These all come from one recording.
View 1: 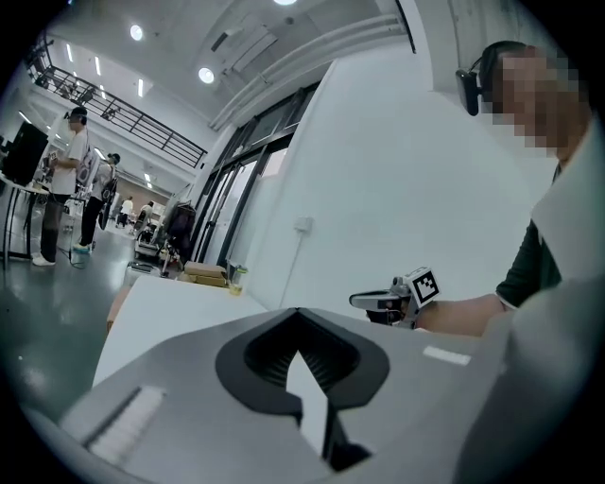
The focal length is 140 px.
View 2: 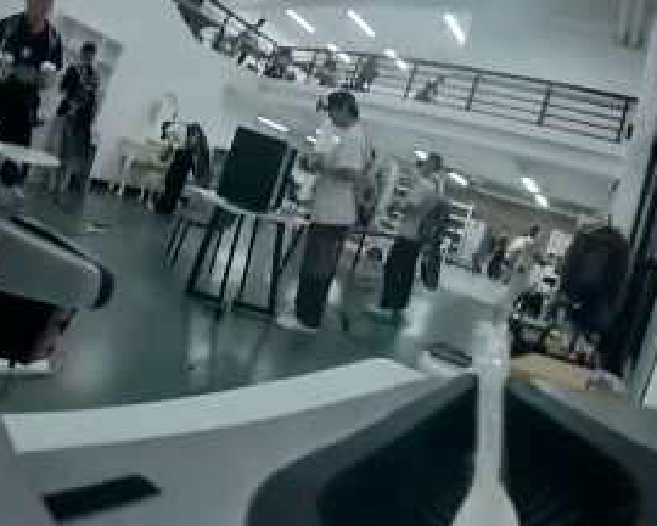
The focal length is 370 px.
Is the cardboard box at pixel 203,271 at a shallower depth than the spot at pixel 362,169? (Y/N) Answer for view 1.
N
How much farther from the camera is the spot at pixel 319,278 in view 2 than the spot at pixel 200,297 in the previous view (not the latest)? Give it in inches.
86.5
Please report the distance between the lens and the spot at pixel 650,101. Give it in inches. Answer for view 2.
116.0
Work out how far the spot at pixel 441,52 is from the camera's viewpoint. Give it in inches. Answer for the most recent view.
249.3
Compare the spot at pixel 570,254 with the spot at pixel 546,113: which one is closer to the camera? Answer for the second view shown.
spot at pixel 570,254
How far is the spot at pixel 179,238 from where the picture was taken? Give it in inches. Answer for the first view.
96.8
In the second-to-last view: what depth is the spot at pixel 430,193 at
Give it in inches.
18.5
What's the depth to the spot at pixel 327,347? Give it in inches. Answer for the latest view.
109.2
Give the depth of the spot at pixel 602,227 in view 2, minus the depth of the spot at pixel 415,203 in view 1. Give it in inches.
86.7
